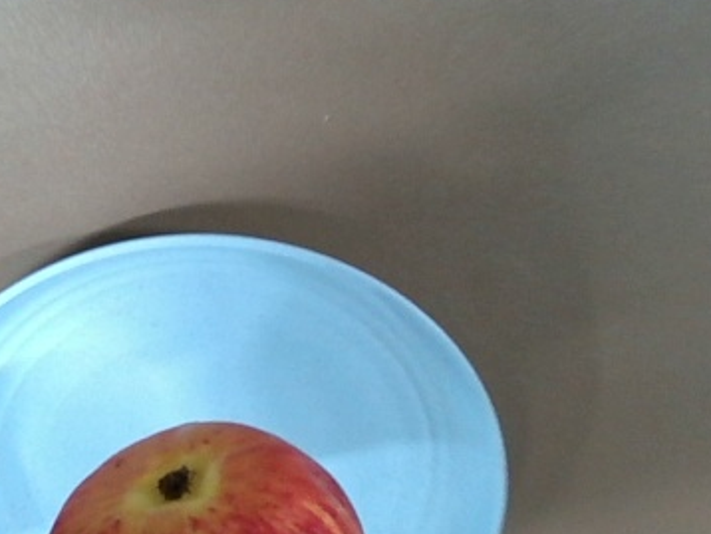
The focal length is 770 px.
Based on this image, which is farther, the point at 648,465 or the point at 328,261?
the point at 648,465

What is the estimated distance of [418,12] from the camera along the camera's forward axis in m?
0.21

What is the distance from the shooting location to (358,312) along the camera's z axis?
231mm

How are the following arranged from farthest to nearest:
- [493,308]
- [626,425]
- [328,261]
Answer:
[626,425] → [493,308] → [328,261]

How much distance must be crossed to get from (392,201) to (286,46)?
5.4cm

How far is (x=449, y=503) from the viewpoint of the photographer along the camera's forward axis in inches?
10.20

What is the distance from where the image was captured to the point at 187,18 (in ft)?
0.67

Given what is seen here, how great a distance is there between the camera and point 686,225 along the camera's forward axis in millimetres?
252

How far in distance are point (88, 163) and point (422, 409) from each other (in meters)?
0.13

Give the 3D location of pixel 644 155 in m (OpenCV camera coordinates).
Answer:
(0.083, -0.032, 0.241)

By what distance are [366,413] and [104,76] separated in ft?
0.43

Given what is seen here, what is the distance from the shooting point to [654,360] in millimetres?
269

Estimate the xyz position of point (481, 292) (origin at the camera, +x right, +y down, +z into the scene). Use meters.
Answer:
(0.039, 0.008, 0.248)

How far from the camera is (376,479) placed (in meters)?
0.26

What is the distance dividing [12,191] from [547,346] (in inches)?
6.83

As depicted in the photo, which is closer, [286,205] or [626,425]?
[286,205]

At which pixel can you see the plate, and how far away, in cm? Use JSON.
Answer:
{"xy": [207, 360], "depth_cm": 23.5}

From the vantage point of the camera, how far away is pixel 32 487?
0.791 ft
